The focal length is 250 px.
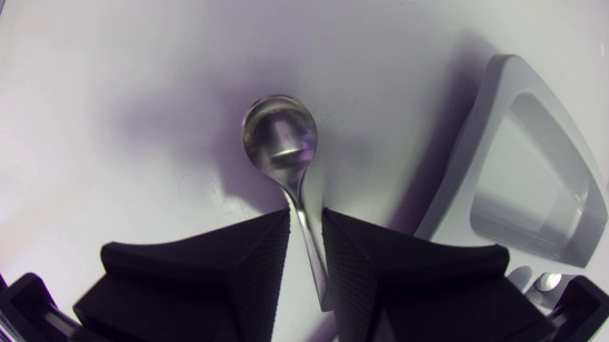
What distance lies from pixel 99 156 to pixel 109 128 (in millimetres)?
17

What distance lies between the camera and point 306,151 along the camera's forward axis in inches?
3.89

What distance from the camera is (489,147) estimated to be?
0.084 m

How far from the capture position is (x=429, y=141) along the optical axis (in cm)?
11.5

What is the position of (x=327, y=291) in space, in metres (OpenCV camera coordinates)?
(0.013, 0.069, 0.133)

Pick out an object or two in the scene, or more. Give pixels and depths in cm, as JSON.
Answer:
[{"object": "spoon", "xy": [279, 137], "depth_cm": 9.5}]

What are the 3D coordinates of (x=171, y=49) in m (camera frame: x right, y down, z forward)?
(-0.056, -0.050, 0.086)

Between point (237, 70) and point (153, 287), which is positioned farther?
point (237, 70)

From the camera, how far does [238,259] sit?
5.0cm

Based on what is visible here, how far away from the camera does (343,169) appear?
11.3 cm

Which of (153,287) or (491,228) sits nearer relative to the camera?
(153,287)

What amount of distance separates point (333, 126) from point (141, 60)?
0.297ft

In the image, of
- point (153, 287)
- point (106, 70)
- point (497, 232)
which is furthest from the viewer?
point (497, 232)

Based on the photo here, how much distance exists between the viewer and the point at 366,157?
11.3 cm

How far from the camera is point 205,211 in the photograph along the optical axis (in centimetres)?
11.2

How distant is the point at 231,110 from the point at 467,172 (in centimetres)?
9.9

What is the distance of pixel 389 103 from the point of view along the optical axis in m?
0.106

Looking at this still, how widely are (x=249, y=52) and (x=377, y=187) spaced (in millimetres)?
84
